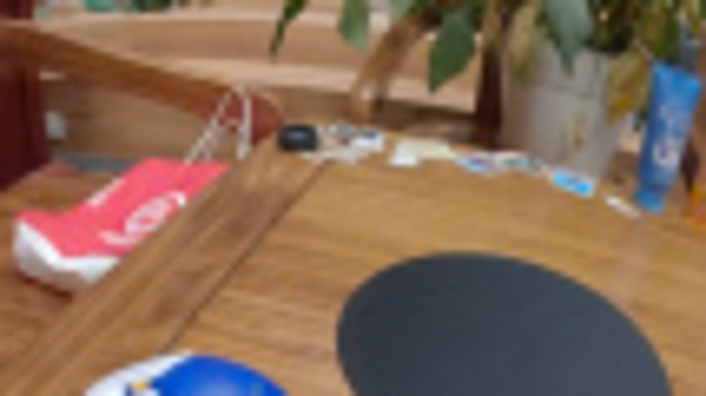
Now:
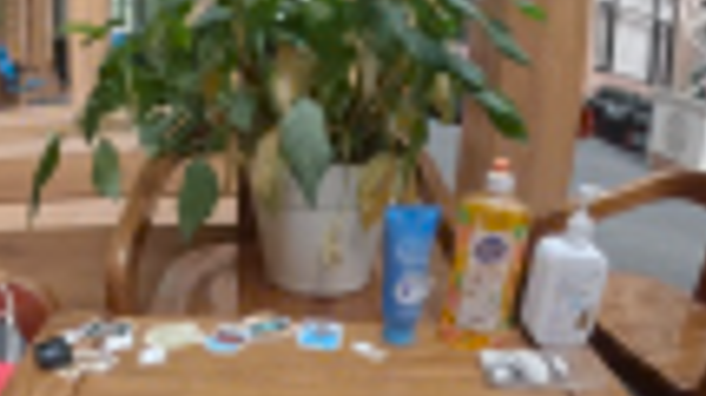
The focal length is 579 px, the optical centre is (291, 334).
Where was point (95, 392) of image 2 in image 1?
[340, 175]
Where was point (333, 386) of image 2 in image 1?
[587, 222]
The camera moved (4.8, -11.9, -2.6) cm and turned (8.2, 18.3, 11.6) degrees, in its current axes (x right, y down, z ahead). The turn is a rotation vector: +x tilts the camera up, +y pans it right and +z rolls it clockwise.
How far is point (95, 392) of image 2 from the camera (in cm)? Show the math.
In image 1: (340, 175)
Lens distortion: too large to triangulate
Depth ~ 55.0 cm
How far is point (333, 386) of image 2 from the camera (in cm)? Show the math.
In image 1: (587, 222)
Lens distortion: too large to triangulate
Depth ~ 58.4 cm
